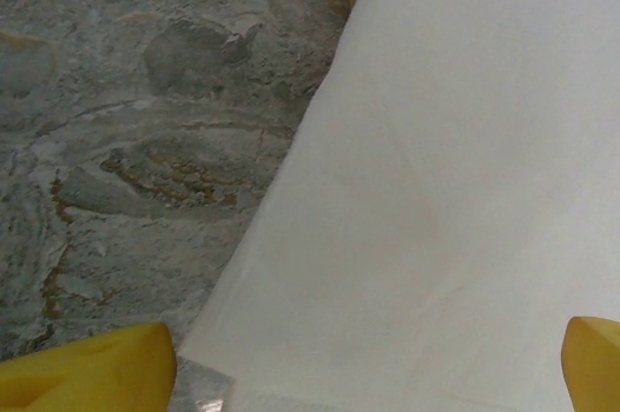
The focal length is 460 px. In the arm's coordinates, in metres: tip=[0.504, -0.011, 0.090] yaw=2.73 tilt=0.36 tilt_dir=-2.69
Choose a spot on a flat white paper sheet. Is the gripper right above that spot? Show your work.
Flat white paper sheet: at (493, 181)
Going straight down, the gripper lands at: (368, 340)
Gap right in the picture ≈ 0.035 m
Gap up in the picture ≈ 0.028 m
Picture right, in the arm's axes = (cos(yaw), sin(yaw)) = (cos(2.73), sin(2.73)) = (-0.916, 0.400)
Picture up, in the arm's axes = (-sin(yaw), cos(yaw)) = (-0.400, -0.916)
Move = gap right × picture right + gap up × picture up = 0.035 × (-0.916, 0.400) + 0.028 × (-0.400, -0.916) = (-0.043, -0.012) m
New position = tip + move = (0.504, -0.011) + (-0.043, -0.012) = (0.461, -0.023) m
Distance to move = √((-0.043)² + (-0.012)²) = 0.045 m
Lined up (within 0.02 m)? 0.045 ≥ 0.02, so no
